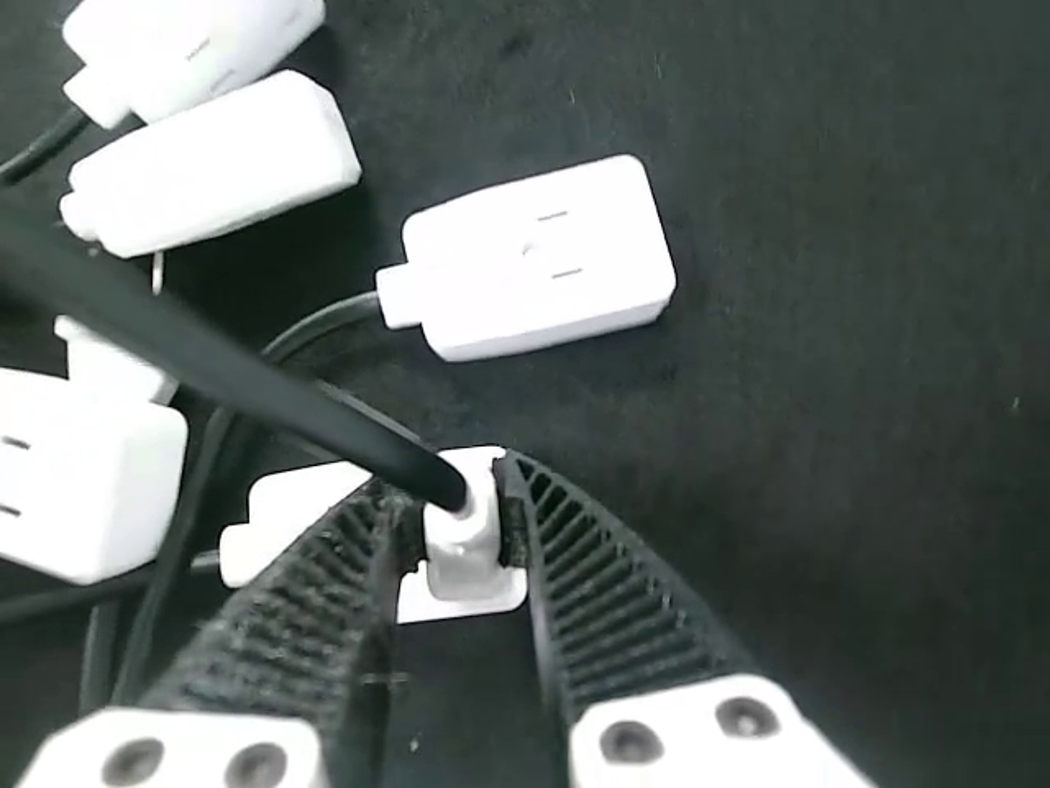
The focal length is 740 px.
The direct distance between the white outlet socket near (534, 256) and the white two-prong plug near (461, 557) works out to 5.7 cm.
The true length of the white outlet socket, not its pixel size, is 5.6 cm.
The real-world width of the white outlet socket is close to 3.2 cm.
